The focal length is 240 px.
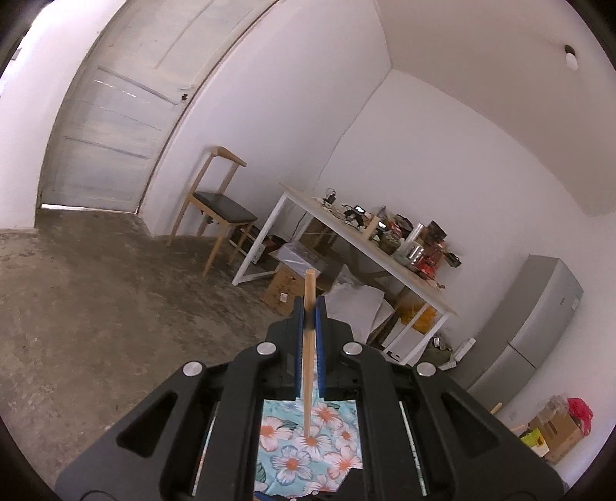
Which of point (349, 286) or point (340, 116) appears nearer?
point (349, 286)

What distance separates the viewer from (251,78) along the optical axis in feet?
4.100

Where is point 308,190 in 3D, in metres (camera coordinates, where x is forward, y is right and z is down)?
(2.672, -0.012, -0.633)

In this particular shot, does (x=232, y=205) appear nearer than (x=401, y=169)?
Yes

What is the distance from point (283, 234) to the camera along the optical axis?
2.636m

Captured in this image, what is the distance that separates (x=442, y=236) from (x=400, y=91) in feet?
6.063

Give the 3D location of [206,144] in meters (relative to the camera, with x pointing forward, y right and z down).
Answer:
(1.333, -0.674, -0.656)

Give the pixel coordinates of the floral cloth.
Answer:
(293, 455)

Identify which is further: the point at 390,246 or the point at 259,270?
the point at 259,270

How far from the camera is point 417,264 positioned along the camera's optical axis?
148.0cm

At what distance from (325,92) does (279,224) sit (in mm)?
1453

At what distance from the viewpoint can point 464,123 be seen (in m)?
2.015

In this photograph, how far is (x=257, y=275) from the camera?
5.662ft

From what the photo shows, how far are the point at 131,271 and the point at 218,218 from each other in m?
0.576

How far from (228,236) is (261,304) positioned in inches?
31.44

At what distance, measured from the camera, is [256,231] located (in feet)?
6.786

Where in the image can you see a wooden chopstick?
[309, 347]

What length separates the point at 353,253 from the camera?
2177 millimetres

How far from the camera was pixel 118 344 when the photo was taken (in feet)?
1.949
